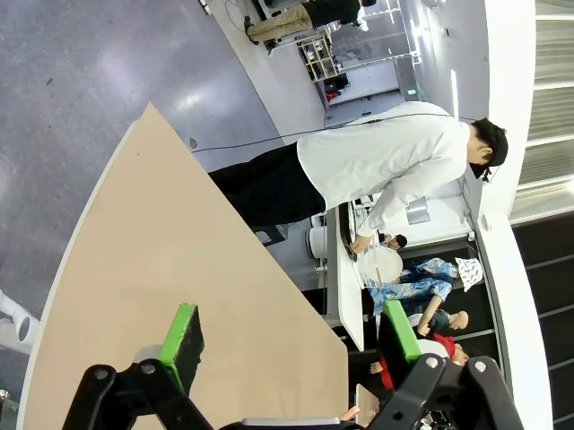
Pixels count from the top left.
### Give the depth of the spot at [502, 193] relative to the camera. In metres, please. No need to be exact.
4.1

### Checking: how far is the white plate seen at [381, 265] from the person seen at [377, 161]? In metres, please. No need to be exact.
1.0

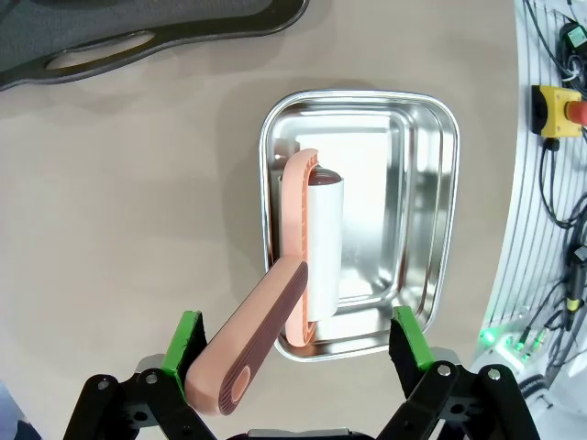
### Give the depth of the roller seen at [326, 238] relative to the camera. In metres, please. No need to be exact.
0.2

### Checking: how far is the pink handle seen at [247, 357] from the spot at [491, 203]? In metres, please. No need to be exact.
0.3

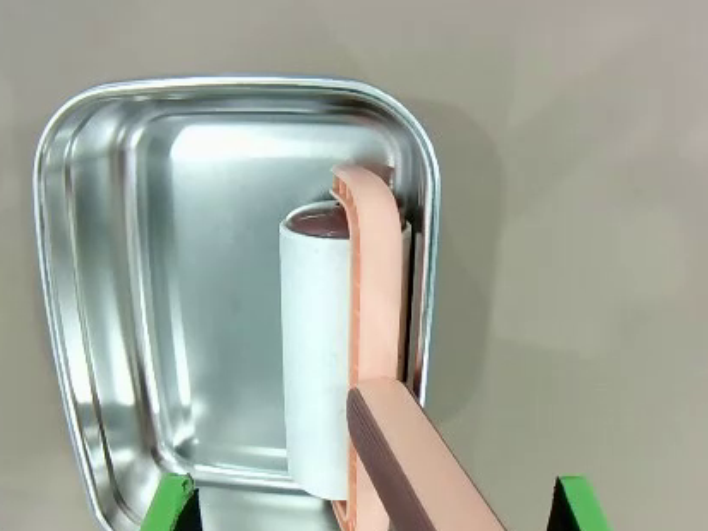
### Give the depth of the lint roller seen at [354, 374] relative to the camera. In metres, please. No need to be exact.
0.2

